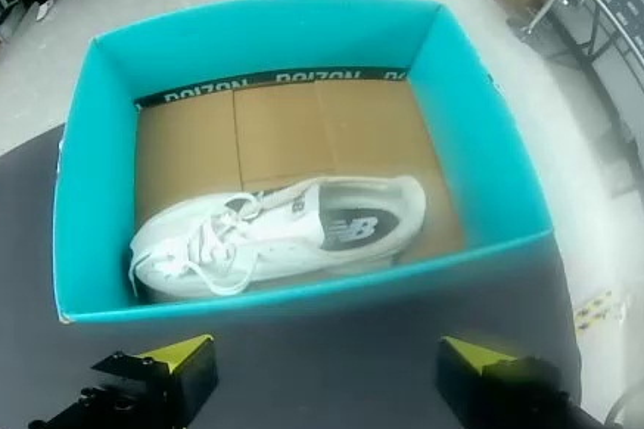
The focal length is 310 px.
Q1. Toward the teal shoebox, does the shoe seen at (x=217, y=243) need to move up or down in the image?
(a) up (b) down
A1. a

Q2. Is the 0.14 m opening of the gripper too small for the shoe?
(a) Yes (b) No
A2. b

Q3. Which way, right or left, should the shoe be shifted to be centred horizontally in the image?
(a) right (b) left
A3. a

